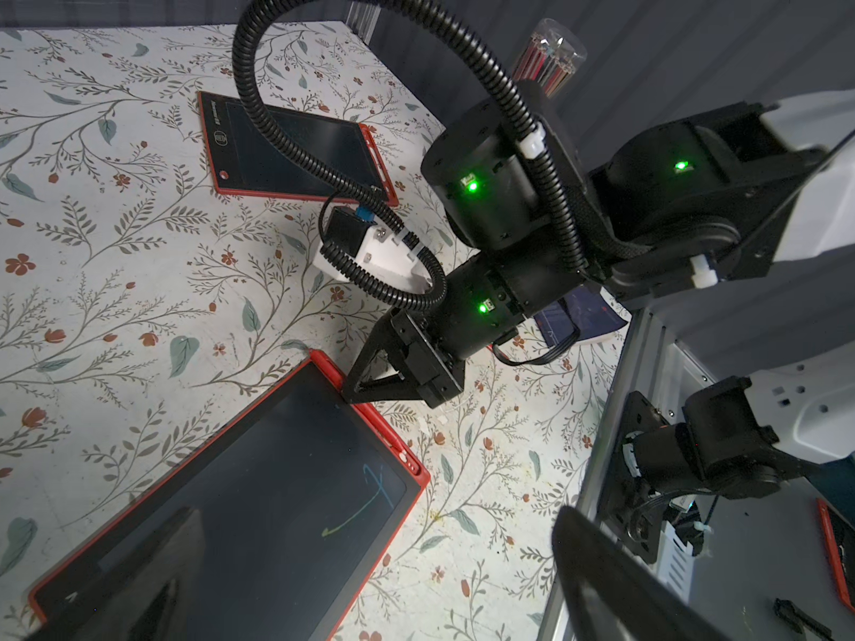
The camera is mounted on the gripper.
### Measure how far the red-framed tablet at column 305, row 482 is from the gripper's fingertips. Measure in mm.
191

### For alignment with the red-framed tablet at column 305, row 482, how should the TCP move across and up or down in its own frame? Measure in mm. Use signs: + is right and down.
(-51, 134)

